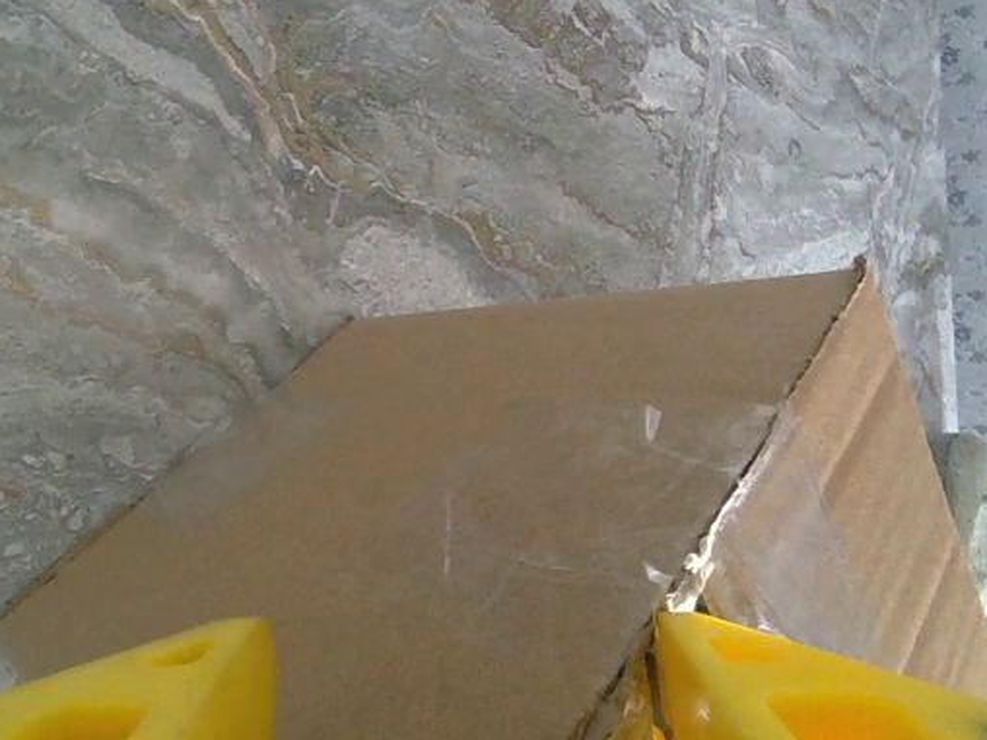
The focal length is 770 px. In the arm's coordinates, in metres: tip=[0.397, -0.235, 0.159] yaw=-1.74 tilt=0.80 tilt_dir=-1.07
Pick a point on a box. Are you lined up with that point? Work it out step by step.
Box: pixel (459, 511)
Going straight down, the gripper lands at: (451, 655)
Error right in the image ≈ 0.019 m
Error up in the image ≈ 0.012 m
Image right, in the arm's axes = (cos(yaw), sin(yaw)) = (cos(-1.74), sin(-1.74)) = (-0.168, -0.986)
Image up, in the arm's axes = (-sin(yaw), cos(yaw)) = (0.986, -0.168)
Move = error right * image right + error up * image up = 0.019 * (-0.168, -0.986) + 0.012 * (0.986, -0.168) = (0.009, -0.021) m
New position = tip + move = (0.397, -0.235) + (0.009, -0.021) = (0.406, -0.256) m
Distance to move = sqrt(0.009^2 + (-0.021)^2) = 0.023 m
Lined up (within 0.02 m)? 0.023 >= 0.02, so no
